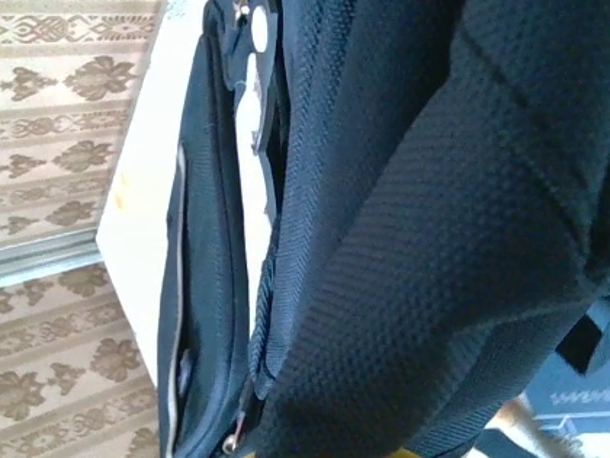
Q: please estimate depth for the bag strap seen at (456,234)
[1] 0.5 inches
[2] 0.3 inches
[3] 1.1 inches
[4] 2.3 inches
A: [4]
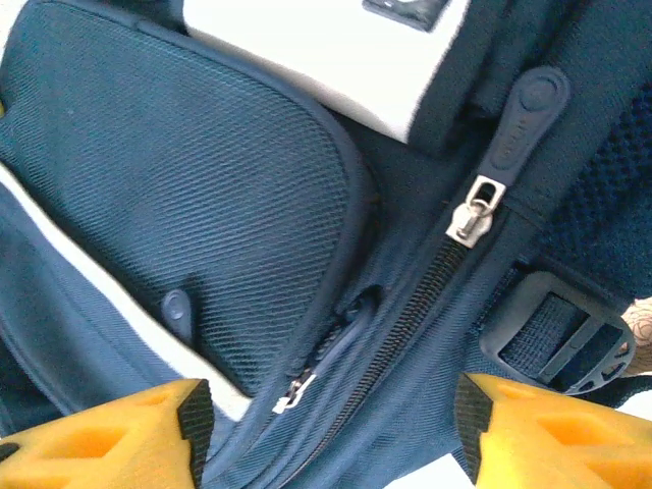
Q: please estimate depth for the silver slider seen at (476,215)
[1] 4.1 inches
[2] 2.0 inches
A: [1]
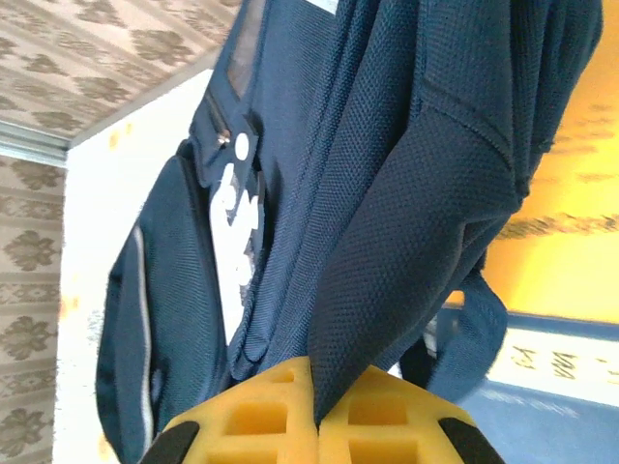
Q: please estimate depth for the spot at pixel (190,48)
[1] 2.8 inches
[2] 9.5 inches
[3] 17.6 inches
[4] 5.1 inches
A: [3]
